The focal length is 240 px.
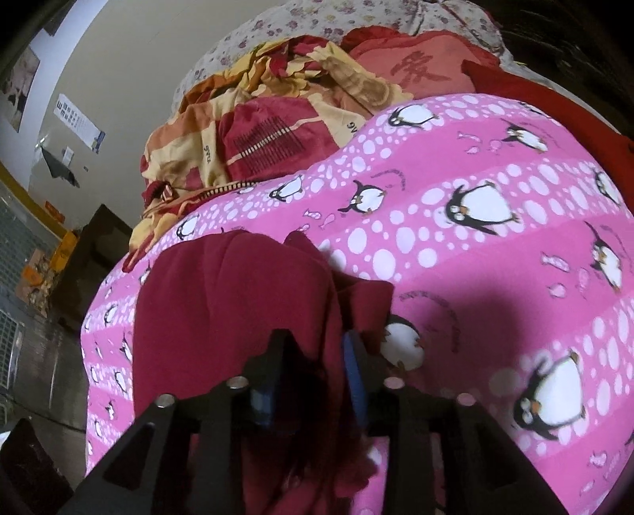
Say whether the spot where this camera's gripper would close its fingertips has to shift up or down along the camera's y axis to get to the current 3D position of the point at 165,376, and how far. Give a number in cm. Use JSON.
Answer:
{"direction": "down", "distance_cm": 3.3}

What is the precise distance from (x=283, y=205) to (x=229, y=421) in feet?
0.84

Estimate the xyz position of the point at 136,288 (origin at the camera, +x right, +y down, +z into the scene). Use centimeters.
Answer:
(-30.6, 2.7, 34.2)

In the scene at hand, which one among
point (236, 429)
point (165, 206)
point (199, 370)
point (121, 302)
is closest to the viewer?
point (236, 429)

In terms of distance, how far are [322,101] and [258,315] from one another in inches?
19.57

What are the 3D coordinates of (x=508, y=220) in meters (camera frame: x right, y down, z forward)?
(0.129, -0.035, 0.119)

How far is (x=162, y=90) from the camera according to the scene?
0.72m

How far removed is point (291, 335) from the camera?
0.11 metres

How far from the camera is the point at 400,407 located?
6.4 centimetres

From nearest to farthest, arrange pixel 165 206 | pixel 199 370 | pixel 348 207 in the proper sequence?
pixel 199 370, pixel 348 207, pixel 165 206

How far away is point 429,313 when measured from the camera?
0.13 meters

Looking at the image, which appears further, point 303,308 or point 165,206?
point 165,206

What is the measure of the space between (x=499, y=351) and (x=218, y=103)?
2.269 ft

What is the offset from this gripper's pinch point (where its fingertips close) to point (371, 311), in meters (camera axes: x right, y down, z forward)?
(0.035, -0.013, 0.016)

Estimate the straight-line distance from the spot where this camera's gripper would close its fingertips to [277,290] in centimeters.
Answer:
3.4

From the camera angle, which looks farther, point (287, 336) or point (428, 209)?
point (428, 209)

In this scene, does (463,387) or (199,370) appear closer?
(463,387)

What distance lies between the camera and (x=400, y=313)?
147 mm

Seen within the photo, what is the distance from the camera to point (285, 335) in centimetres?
10.6

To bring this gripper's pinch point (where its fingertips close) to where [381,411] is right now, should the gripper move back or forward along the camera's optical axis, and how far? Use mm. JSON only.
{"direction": "back", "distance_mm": 60}

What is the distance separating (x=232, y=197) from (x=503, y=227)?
1.176 feet

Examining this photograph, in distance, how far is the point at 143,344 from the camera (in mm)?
146

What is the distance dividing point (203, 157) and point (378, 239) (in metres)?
0.53

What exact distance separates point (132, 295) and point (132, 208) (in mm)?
1438

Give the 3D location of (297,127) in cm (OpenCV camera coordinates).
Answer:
(-3.2, -31.0, 45.2)

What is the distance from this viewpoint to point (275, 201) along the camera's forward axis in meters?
0.29

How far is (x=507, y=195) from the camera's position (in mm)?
126
